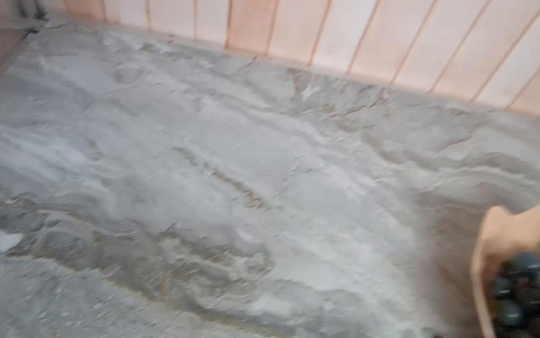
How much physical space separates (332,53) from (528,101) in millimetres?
349

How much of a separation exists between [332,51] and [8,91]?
1.412ft

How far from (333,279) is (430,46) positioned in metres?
0.38

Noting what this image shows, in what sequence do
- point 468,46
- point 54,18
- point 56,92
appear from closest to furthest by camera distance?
point 56,92
point 54,18
point 468,46

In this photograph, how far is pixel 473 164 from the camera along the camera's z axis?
0.44 metres

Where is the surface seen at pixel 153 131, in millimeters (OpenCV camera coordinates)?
(-132, -39, 363)

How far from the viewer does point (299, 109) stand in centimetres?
43.2

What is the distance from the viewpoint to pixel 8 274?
0.830ft

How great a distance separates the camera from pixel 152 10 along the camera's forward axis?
1.581 feet

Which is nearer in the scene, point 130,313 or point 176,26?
point 130,313

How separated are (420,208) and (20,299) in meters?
0.39

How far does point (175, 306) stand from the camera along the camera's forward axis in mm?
263

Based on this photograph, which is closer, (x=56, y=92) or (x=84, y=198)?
(x=84, y=198)

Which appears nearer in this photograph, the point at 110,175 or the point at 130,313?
the point at 130,313

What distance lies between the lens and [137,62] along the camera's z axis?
0.42 m

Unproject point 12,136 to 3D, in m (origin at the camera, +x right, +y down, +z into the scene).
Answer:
(-0.263, -0.030, 0.325)

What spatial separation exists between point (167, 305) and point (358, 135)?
0.29 meters

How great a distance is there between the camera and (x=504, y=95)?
1.814 feet

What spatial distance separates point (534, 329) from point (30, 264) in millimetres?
388

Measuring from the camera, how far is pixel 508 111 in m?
0.53

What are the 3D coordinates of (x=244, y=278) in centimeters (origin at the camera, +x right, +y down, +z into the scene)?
(-2.3, 9.1, 28.8)

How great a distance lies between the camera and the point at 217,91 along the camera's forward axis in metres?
0.42

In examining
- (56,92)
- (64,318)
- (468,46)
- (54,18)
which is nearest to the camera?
(64,318)
